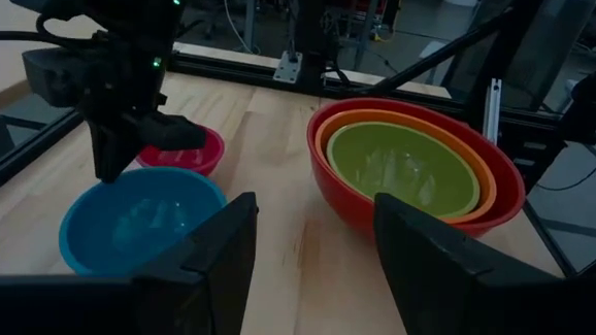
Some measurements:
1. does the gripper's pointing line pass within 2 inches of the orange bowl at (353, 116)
No.
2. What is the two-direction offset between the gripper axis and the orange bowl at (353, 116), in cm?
It's 7.7 centimetres right and 6.2 centimetres down.
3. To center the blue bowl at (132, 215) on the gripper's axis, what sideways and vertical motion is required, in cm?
Go 18.5 centimetres left and 13.3 centimetres down.
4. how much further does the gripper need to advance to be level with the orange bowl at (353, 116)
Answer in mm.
Still 379 millimetres.
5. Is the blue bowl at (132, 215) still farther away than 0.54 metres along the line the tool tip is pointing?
No.
